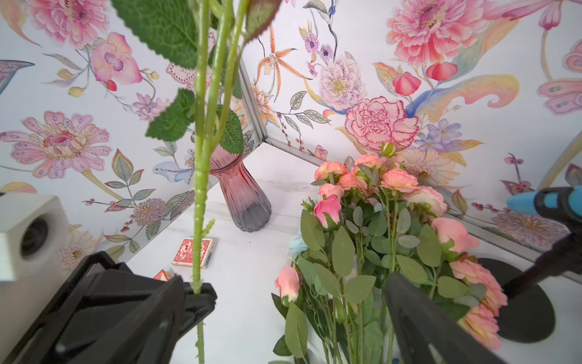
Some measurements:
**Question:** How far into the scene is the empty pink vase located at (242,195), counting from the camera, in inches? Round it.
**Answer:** About 18 inches.

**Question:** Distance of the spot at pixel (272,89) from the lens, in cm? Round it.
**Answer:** That's 62 centimeters.

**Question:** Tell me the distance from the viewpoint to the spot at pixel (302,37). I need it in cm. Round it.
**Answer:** 44 centimeters.

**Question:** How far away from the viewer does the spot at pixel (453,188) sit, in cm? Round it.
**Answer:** It's roughly 41 centimeters from the lens.

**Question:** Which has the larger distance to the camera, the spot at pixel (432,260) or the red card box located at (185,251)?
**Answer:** The red card box located at (185,251) is farther.

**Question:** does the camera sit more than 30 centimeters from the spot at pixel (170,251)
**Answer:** Yes.

